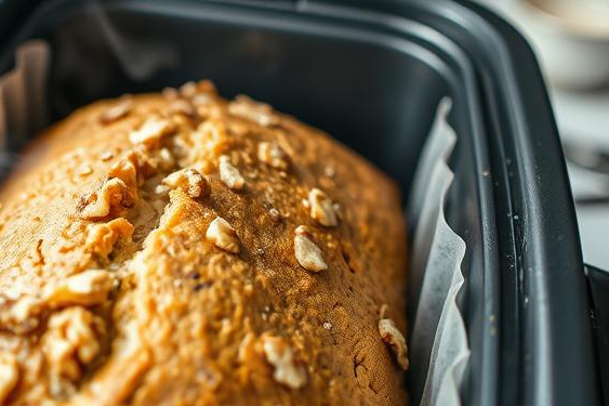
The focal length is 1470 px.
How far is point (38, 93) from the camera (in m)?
0.455
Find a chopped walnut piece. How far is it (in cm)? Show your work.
Location: (71, 342)
Edge pixels: (58, 380), (83, 308)
Size in pixels = √((83 − 58)² + (380 − 308)²) = 76 px
Actual size ≈ 1.7 cm
Distance = focal length × actual size ÷ size in pixels = 1470 × 1.7 ÷ 76 = 32.9 cm
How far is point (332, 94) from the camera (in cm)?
45.5
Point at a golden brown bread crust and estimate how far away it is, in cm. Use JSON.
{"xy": [153, 345], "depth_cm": 32.1}
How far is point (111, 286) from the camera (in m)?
0.335
